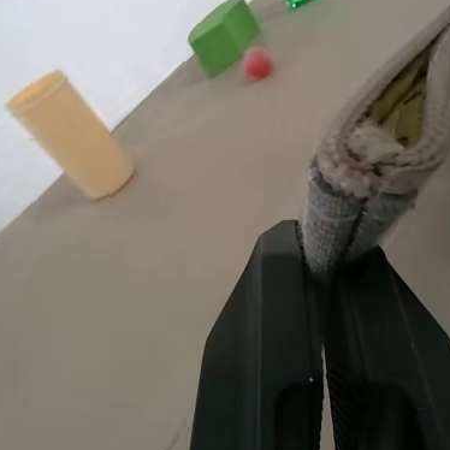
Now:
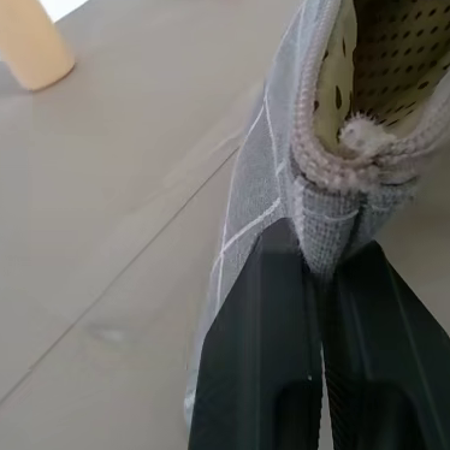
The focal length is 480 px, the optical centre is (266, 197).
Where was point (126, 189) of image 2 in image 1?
[203, 281]
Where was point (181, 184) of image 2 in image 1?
hidden
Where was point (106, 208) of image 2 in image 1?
[187, 301]
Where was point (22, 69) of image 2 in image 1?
[87, 182]
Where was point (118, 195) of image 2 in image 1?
[196, 287]
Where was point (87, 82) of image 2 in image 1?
[147, 184]
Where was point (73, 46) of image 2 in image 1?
[129, 153]
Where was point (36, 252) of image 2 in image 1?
[129, 351]
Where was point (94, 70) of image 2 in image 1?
[152, 172]
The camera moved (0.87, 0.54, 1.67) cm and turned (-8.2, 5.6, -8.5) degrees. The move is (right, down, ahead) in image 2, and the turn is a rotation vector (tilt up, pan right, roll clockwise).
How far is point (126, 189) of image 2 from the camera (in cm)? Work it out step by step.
In image 1: (203, 281)
Lens distortion: small
Corrected for the turn = (203, 281) rotated by (8.2, -5.6, 8.5) degrees = (149, 199)
Disparity in x = 149 - 126 = 23 px
Pixels from centre = 149 - 266 = -117 px
Depth = (focal length * move right - pixels from centre * move ahead) / disparity = (480 * 0.87 - (-117) * 1.67) / 23 = (417.6 - (-195.39)) / 23 = 612.99 / 23 = 26.7 cm
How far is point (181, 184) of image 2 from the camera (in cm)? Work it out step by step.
In image 1: hidden, so can't triangulate
Estimated depth ~ 24.9 cm
